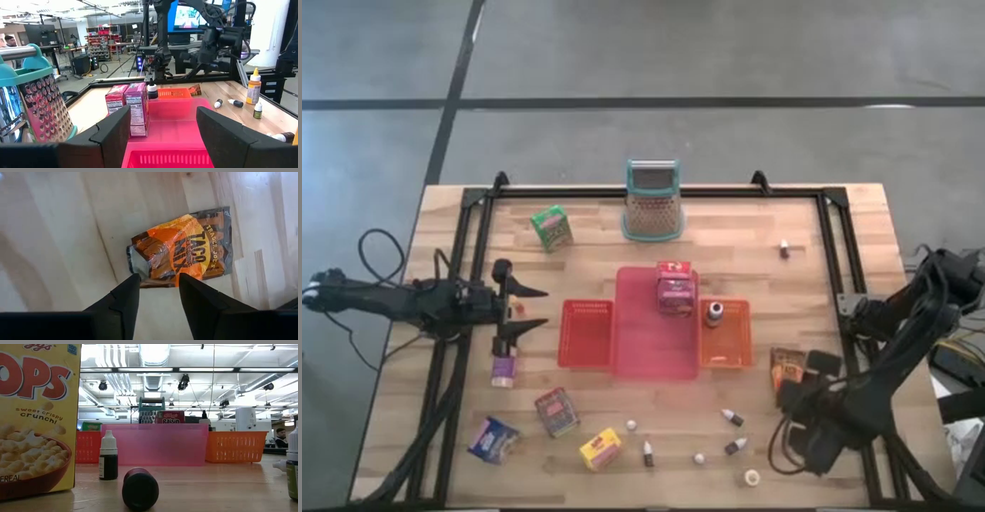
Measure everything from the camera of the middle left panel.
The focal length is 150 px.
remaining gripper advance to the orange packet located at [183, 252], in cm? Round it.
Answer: 5
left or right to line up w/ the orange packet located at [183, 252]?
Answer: right
